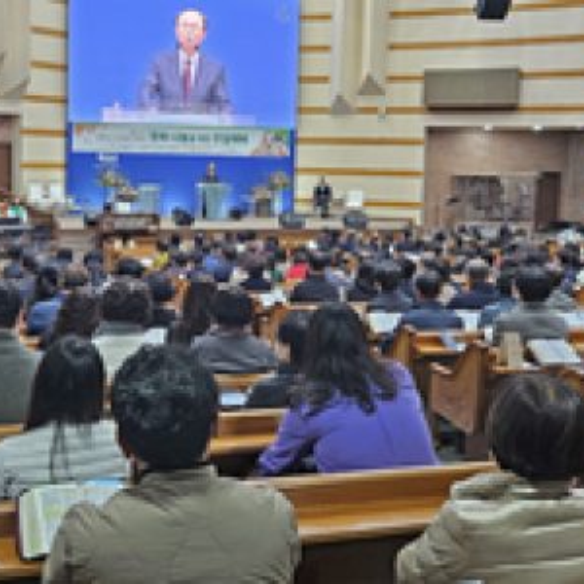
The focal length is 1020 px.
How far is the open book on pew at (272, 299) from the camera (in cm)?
838.3
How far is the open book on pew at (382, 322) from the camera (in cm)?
684.4
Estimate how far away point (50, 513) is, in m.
2.62
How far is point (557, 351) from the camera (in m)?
5.67
